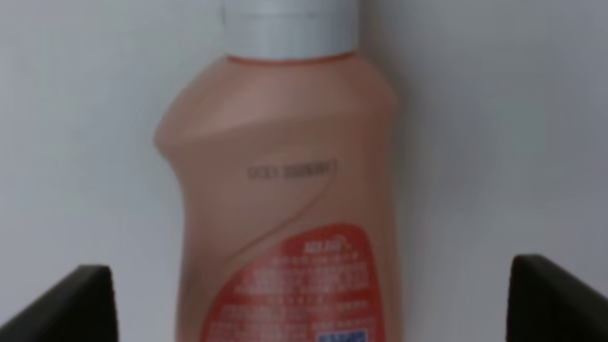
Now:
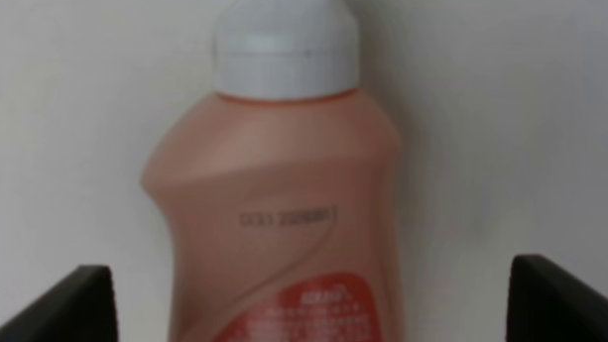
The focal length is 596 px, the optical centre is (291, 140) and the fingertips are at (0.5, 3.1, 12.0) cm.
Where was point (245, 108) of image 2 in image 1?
[252, 68]
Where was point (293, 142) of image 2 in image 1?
[296, 99]
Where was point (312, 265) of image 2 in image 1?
[314, 216]
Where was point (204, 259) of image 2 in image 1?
[213, 211]
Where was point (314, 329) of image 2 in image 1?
[316, 276]
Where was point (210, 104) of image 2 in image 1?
[220, 66]
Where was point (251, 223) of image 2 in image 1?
[257, 176]
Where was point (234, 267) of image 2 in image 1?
[241, 217]
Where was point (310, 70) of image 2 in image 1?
[312, 32]
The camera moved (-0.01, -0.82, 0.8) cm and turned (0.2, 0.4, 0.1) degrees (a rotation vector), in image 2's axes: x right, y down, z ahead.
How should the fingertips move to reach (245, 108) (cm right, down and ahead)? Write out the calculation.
In image 1: (252, 68)
Lens distortion: small
With the camera's turn undone = (252, 68) rotated by (-0.2, -0.4, -0.1) degrees = (248, 70)
Shift in y = 70 - 108 = -38 px
Pixels from centre = 70 - 140 = -70 px
Depth = (focal length * move down - pixels from centre * move ahead) / shift = (596 * (-0.82) - (-70) * 0.8) / (-38) = (-488.72 - (-56)) / (-38) = -432.72 / (-38) = 11.4 cm
Right of the camera = (x - centre x) * depth / focal length = (245 - 291) * 11.4 / 596 = -0.9 cm
Down from the camera = (y - centre y) * depth / focal length = (108 - 140) * 11.4 / 596 = -0.6 cm
From the fingertips = (right, down, depth) - fingertips = (-0.9, -0.6, 11.4) - (0.5, 3.1, 12.0) = (-1.4, -3.7, -0.6) cm
Between the fingers? no
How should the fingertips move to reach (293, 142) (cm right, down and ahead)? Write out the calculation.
In image 1: (296, 99)
Lens distortion: small
With the camera's turn undone = (296, 99) rotated by (-0.2, -0.4, -0.1) degrees = (292, 101)
Shift in y = 101 - 142 = -41 px
Pixels from centre = 101 - 140 = -39 px
Depth = (focal length * move down - pixels from centre * move ahead) / shift = (596 * (-0.82) - (-39) * 0.8) / (-41) = (-488.72 - (-31.2)) / (-41) = -457.52 / (-41) = 11.2 cm
Right of the camera = (x - centre x) * depth / focal length = (293 - 291) * 11.2 / 596 = 0.0 cm
Down from the camera = (y - centre y) * depth / focal length = (142 - 140) * 11.2 / 596 = 0.0 cm
From the fingertips = (right, down, depth) - fingertips = (0.0, 0.0, 11.2) - (0.5, 3.1, 12.0) = (-0.5, -3.1, -0.8) cm
Between the fingers? no
